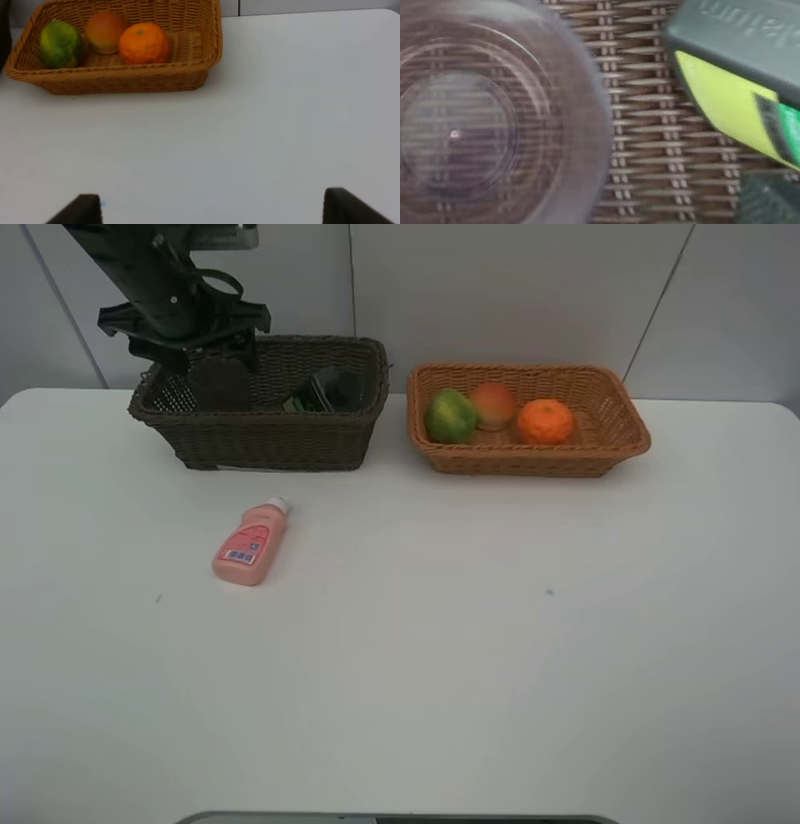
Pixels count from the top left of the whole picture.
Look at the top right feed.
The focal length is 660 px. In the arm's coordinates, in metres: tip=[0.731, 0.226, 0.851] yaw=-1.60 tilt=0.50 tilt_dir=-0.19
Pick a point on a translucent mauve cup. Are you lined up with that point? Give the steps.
Translucent mauve cup: pixel (444, 128)
Going straight down, the gripper lands at: (490, 151)
Offset right in the image ~ -0.016 m
Offset up in the image ~ 0.008 m
Image right, in the arm's axes = (cos(yaw), sin(yaw)) = (cos(-1.60), sin(-1.60)) = (-0.029, -1.000)
Image up, in the arm's axes = (-sin(yaw), cos(yaw)) = (1.000, -0.029)
Move = offset right * image right + offset up * image up = -0.016 * (-0.029, -1.000) + 0.008 * (1.000, -0.029) = (0.008, 0.016) m
Target = tip + move = (0.731, 0.226) + (0.008, 0.016) = (0.739, 0.242) m
Length of the move = sqrt(0.008**2 + 0.016**2) = 0.018 m
Lined up (within 0.02 m)? 0.018 < 0.02, so yes
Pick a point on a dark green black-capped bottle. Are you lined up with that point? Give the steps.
Dark green black-capped bottle: pixel (760, 74)
Going straight down, the gripper lands at: (490, 151)
Offset right in the image ~ 0.073 m
Offset up in the image ~ 0.024 m
Image right, in the arm's axes = (cos(yaw), sin(yaw)) = (cos(-1.60), sin(-1.60)) = (-0.029, -1.000)
Image up, in the arm's axes = (-sin(yaw), cos(yaw)) = (1.000, -0.029)
Move = offset right * image right + offset up * image up = 0.073 * (-0.029, -1.000) + 0.024 * (1.000, -0.029) = (0.022, -0.074) m
Target = tip + move = (0.731, 0.226) + (0.022, -0.074) = (0.753, 0.152) m
Length of the move = sqrt(0.022**2 + (-0.074)**2) = 0.077 m
Lined up (within 0.02 m)? 0.077 >= 0.02, so no
